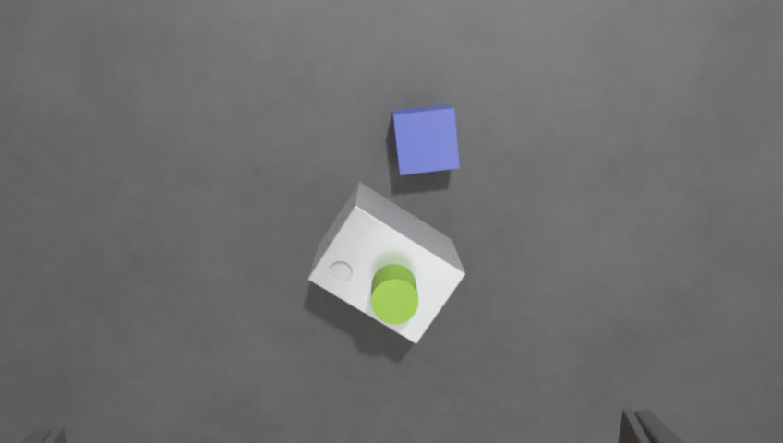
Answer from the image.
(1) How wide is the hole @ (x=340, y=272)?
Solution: 1.1 cm
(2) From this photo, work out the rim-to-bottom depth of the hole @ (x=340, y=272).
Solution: 0.4 cm
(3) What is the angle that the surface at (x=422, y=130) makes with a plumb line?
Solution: 90°
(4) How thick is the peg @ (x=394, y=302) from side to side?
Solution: 2.1 cm
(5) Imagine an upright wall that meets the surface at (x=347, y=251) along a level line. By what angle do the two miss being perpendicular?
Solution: 0°
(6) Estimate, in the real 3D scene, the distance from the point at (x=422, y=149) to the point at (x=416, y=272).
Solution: 6.2 cm
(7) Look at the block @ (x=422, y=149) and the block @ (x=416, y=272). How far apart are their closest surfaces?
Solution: 1.9 cm
